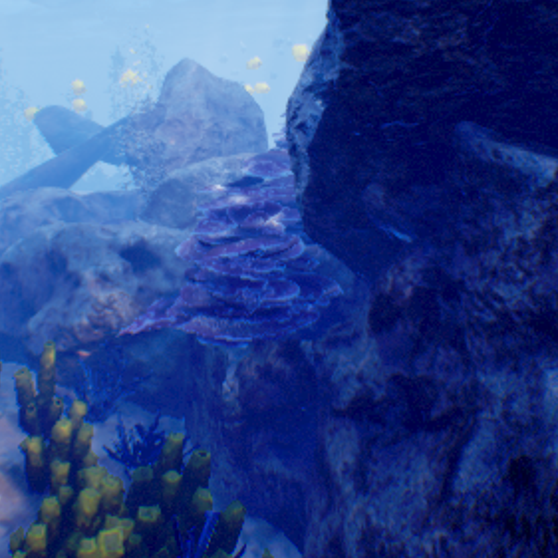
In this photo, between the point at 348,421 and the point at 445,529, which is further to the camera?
the point at 348,421

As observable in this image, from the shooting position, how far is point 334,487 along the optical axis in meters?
4.82

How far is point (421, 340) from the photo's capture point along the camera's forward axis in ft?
14.5

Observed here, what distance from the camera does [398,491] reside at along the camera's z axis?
4.14m

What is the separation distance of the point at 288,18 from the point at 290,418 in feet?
196

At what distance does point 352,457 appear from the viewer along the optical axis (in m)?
4.70

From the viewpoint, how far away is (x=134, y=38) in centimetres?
6740

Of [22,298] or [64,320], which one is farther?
[22,298]

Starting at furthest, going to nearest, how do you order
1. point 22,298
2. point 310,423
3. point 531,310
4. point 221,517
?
point 22,298
point 310,423
point 221,517
point 531,310

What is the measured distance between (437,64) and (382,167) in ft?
3.79

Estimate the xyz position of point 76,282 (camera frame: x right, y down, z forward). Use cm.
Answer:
(-224, 0, 703)

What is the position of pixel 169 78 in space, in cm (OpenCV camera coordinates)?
(-219, -402, 1206)

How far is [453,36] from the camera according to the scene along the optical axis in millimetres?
3524

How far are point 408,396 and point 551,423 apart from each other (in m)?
1.37

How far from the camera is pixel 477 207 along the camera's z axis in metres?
4.36

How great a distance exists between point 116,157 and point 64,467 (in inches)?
539

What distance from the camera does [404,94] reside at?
386cm

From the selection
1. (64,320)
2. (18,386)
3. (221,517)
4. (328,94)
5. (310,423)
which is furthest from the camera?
(64,320)

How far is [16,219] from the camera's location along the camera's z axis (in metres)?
12.3

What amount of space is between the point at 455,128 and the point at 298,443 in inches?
126

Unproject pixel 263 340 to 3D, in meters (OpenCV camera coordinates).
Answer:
(-0.16, 0.48, 5.83)

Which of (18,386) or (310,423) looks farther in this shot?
(310,423)

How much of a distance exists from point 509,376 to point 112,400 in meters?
3.64
